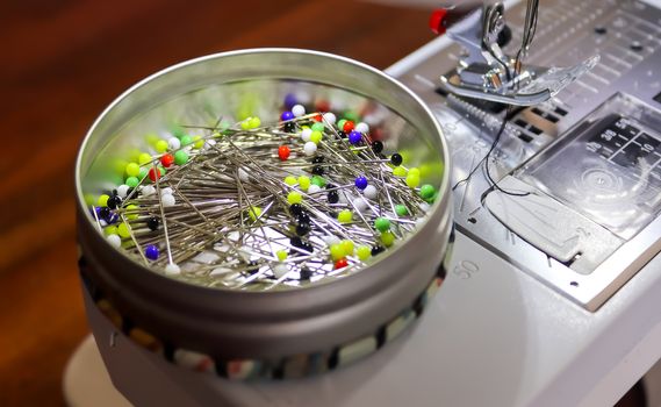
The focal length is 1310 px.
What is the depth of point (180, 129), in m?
0.340
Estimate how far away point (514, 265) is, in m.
0.315
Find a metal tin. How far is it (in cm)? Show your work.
Position in the image: (264, 311)
Opposite edges: (83, 272), (448, 181)
Size in the image = √((448 − 83)² + (272 − 181)²) = 376 px
Actual size ≈ 8.0 cm
Depth = focal length × actual size ÷ size in the image = 1310 × 8.0 ÷ 376 = 27.9 cm
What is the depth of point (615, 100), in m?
0.359
